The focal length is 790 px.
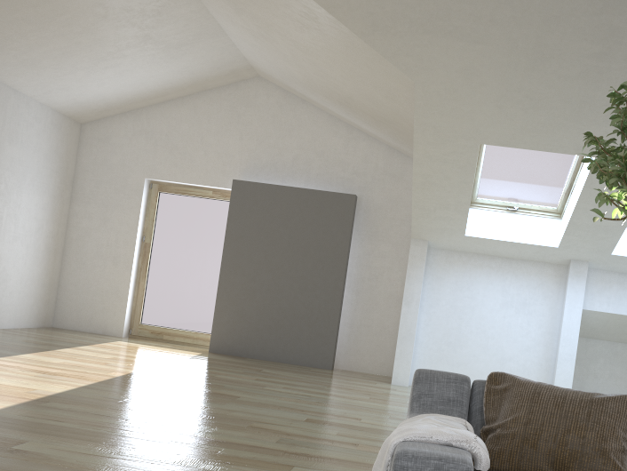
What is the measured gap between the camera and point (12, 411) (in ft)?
15.1

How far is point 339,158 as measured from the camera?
411 inches

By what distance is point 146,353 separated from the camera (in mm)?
8976

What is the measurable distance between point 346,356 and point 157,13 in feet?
15.3

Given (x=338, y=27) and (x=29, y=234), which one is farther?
(x=29, y=234)

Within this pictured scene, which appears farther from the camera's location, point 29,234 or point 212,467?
point 29,234

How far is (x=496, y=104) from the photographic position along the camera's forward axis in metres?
6.66

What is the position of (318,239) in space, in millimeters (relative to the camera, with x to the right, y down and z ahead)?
(66, 55, 10062)

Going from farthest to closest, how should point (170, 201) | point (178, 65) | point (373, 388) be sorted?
point (170, 201) → point (178, 65) → point (373, 388)

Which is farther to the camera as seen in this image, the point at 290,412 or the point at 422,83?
the point at 422,83

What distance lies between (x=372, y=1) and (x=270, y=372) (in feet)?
14.1

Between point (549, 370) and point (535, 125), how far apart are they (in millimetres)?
3387

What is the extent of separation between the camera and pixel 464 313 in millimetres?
9152

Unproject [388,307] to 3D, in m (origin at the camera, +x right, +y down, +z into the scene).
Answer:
(0.97, 0.93, 10.15)

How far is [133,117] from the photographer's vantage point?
10968 mm

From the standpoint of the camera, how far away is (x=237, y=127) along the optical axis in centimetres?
1072

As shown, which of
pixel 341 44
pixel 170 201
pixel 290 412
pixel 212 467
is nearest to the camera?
pixel 212 467

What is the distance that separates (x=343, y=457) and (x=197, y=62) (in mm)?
6515

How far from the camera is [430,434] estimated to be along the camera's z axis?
207 centimetres

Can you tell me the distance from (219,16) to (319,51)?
153cm

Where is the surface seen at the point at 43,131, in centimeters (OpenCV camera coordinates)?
(-331, -126, 1016)

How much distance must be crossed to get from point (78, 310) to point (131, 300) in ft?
2.33

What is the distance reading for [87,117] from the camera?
35.7 feet
